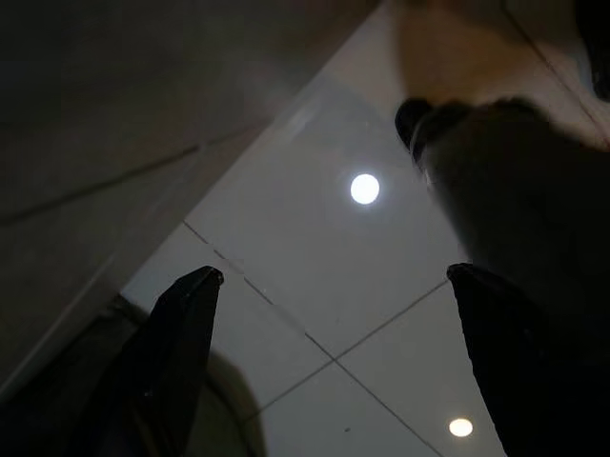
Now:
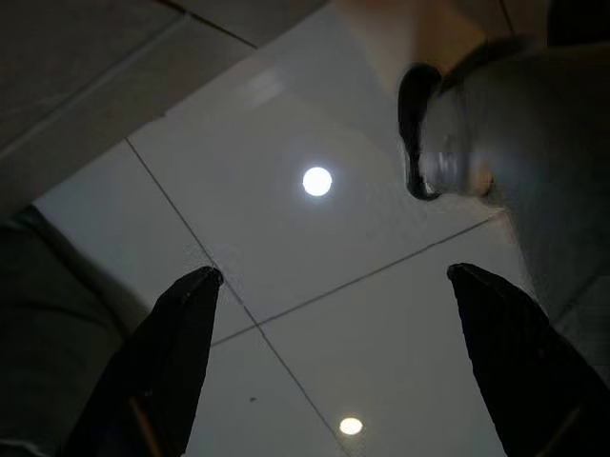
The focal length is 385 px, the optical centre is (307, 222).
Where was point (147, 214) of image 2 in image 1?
hidden
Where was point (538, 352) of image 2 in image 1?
on the gripper
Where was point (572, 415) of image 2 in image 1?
on the gripper
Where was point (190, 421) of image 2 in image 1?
on the gripper
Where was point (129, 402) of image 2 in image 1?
on the gripper
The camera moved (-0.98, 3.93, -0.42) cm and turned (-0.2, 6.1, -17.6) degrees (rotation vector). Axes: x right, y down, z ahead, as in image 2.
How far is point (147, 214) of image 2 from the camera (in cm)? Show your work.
Match in image 1: hidden, so can't triangulate
Estimated depth ≈ 69.3 cm
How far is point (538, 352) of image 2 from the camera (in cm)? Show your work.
Match in image 1: it moves with the camera, so can't triangulate
Estimated depth ≈ 7.3 cm
